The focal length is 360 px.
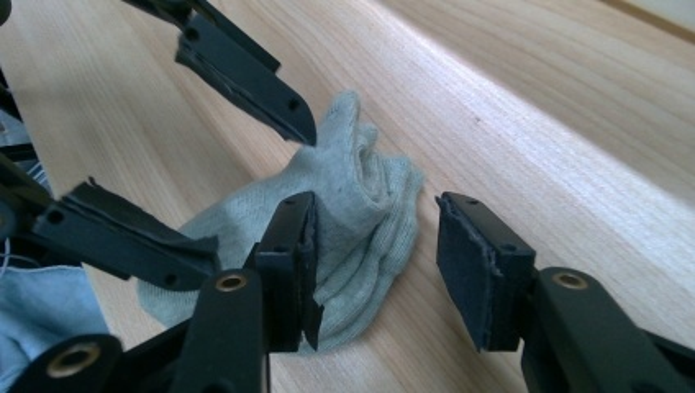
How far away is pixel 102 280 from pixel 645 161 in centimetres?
20.4

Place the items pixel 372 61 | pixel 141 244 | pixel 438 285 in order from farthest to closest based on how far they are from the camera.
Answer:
pixel 372 61, pixel 438 285, pixel 141 244

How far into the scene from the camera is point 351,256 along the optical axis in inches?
4.41

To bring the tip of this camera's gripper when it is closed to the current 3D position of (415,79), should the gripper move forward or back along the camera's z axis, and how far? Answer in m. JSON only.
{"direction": "forward", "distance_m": 0.023}

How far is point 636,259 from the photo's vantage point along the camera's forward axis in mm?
97

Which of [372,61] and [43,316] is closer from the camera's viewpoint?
[372,61]

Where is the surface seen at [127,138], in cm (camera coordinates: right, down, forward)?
(-10.8, -2.8, 17.4)

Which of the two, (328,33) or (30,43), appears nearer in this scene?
(328,33)

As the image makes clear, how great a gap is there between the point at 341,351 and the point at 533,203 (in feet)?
0.249

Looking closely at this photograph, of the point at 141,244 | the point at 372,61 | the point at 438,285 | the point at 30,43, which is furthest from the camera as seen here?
the point at 30,43

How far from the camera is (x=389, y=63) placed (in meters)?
0.141

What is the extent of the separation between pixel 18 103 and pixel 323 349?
23.7cm

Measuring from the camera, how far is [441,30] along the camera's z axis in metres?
0.138

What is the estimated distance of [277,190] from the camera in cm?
10.3

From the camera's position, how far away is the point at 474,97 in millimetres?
126

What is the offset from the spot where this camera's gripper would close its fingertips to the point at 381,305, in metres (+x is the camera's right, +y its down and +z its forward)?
(0.002, 0.028, 0.002)

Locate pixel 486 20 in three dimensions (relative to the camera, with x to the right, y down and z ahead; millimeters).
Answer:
(52, -66, 133)

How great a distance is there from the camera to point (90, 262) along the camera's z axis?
85 mm

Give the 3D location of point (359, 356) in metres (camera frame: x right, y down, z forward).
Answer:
(0.004, 0.050, 0.112)

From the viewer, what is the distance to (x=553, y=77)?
11.9 cm

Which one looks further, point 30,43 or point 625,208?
point 30,43

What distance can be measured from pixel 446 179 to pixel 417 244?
2.4 centimetres

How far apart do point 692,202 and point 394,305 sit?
0.088 meters

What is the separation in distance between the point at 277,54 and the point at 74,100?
12.6cm

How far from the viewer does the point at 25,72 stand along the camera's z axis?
8.66 inches

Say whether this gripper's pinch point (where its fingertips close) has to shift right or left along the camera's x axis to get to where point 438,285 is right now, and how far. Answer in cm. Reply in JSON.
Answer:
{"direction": "right", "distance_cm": 2.0}

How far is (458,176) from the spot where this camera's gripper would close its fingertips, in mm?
32
